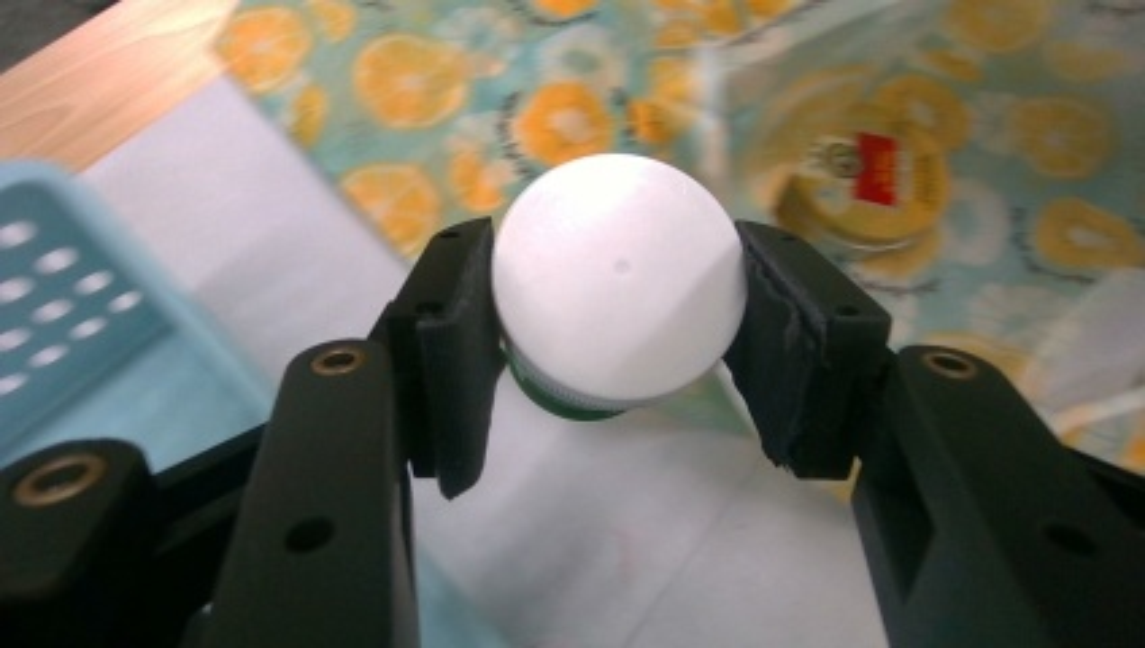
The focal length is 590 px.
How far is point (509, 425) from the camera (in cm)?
22.8
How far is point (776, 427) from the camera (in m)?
0.079
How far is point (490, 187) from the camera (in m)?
0.259
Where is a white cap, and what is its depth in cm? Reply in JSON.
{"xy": [617, 252], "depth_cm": 8.4}
